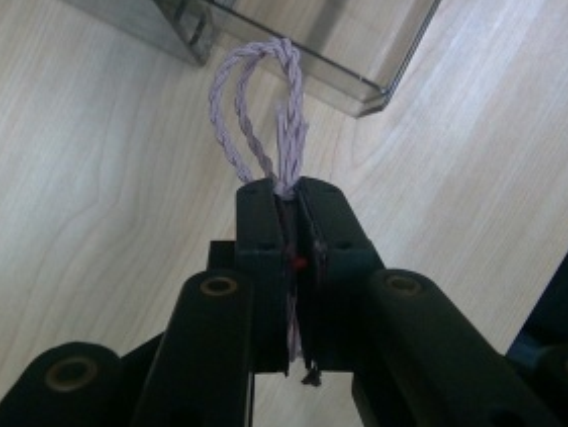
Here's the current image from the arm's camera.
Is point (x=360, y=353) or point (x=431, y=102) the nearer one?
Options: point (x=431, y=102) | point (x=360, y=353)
point (x=360, y=353)
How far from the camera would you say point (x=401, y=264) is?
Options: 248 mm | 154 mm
248 mm
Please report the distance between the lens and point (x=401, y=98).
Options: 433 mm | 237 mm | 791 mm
237 mm
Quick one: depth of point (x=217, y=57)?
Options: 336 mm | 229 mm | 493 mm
229 mm
